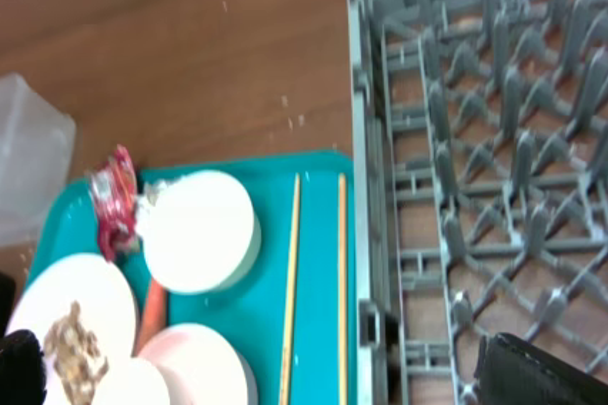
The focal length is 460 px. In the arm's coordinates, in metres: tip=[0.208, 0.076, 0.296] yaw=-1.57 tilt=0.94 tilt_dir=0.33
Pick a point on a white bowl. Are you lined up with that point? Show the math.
White bowl: at (203, 234)
Where the gripper would land if lowered straight down: (424, 392)
Offset right in the image ≈ -0.179 m
Offset up in the image ≈ 0.136 m
Image right, in the arm's axes = (cos(yaw), sin(yaw)) = (cos(-1.57), sin(-1.57)) = (0.001, -1.000)
Image up, in the arm's axes = (-sin(yaw), cos(yaw)) = (1.000, 0.001)
Move = offset right × image right + offset up × image up = -0.179 × (0.001, -1.000) + 0.136 × (1.000, 0.001) = (0.136, 0.179) m
New position = tip + move = (0.208, 0.076) + (0.136, 0.179) = (0.344, 0.255) m
Length of the move = √(0.136² + 0.179²) = 0.225 m
Lined up (within 0.02 m)? 0.225 ≥ 0.02, so no
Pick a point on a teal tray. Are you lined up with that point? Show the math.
Teal tray: at (241, 311)
Where the gripper would land if lowered straight down: (424, 392)
Offset right in the image ≈ -0.156 m
Offset up in the image ≈ 0.070 m
Image right, in the arm's axes = (cos(yaw), sin(yaw)) = (cos(-1.57), sin(-1.57)) = (0.001, -1.000)
Image up, in the arm's axes = (-sin(yaw), cos(yaw)) = (1.000, 0.001)
Move = offset right × image right + offset up × image up = -0.156 × (0.001, -1.000) + 0.070 × (1.000, 0.001) = (0.070, 0.156) m
New position = tip + move = (0.208, 0.076) + (0.070, 0.156) = (0.278, 0.232) m
Length of the move = √(0.070² + 0.156²) = 0.171 m
Lined up (within 0.02 m)? 0.171 ≥ 0.02, so no
